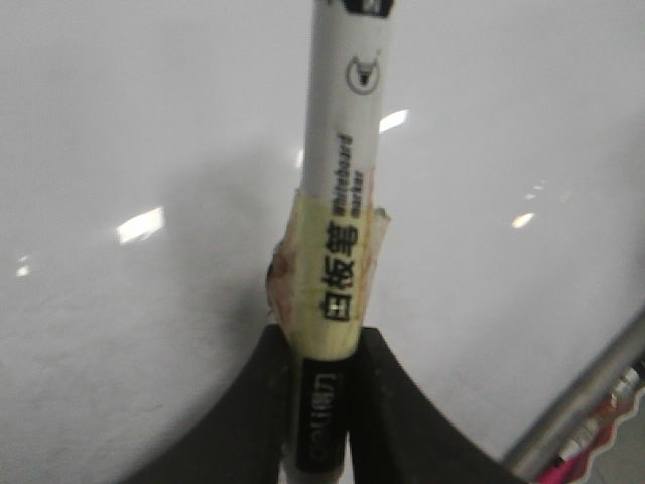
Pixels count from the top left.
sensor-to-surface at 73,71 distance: 14 centimeters
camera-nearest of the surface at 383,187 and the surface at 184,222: The surface at 184,222
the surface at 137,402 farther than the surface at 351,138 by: 7 centimeters
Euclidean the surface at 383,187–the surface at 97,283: 11 centimeters
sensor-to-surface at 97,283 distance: 15 centimeters
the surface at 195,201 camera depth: 16 centimeters
